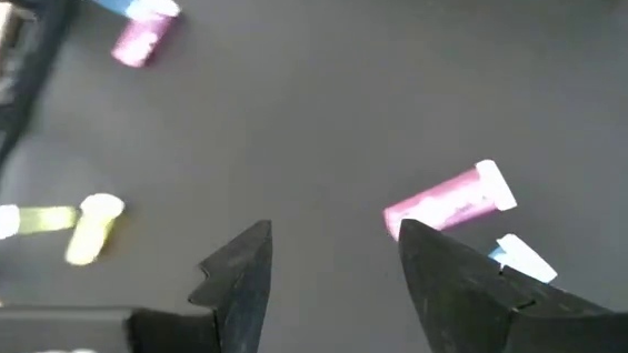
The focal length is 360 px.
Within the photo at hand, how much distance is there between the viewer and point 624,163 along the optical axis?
0.18 m

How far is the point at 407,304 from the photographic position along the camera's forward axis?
8.66 inches

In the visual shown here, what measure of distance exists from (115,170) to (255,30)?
0.18 meters

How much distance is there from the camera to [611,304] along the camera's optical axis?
182 mm

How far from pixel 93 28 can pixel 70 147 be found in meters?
0.12

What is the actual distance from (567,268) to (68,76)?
1.452 ft

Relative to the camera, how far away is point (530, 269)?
0.18m

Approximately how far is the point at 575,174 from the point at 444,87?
3.23 inches

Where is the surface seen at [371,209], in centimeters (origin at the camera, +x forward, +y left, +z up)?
(23.0, -3.6, -2.1)

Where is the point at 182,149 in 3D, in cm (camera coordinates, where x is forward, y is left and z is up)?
(29.2, 10.9, 2.3)

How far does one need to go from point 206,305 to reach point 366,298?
0.619 feet

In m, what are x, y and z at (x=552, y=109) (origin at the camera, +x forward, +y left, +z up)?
(0.193, -0.127, 0.036)

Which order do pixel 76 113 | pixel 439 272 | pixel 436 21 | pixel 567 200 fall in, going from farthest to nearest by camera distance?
pixel 76 113 → pixel 436 21 → pixel 567 200 → pixel 439 272

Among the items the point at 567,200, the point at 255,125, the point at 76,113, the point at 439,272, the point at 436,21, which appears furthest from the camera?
the point at 76,113

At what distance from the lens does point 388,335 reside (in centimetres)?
22.4

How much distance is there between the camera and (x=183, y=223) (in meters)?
0.29

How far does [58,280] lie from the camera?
35.2cm

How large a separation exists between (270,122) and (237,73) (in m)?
0.05

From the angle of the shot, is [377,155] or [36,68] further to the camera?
[36,68]

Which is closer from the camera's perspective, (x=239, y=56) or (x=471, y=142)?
(x=471, y=142)

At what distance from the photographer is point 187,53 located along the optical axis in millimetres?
293

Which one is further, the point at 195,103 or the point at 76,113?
the point at 76,113

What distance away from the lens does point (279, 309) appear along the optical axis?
25.4 cm
